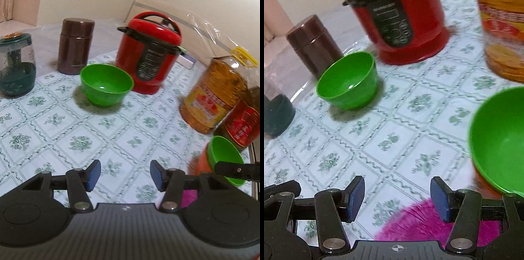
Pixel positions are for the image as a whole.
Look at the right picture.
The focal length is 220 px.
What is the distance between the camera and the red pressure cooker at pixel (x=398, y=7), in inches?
about 15.7 inches
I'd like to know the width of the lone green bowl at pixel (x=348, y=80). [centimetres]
about 12.5 centimetres
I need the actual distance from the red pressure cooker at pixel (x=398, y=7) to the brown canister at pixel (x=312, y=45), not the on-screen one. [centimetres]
about 27.4 centimetres
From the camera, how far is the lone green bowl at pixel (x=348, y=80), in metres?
about 0.524 metres
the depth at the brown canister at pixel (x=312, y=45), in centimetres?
about 53.7 centimetres
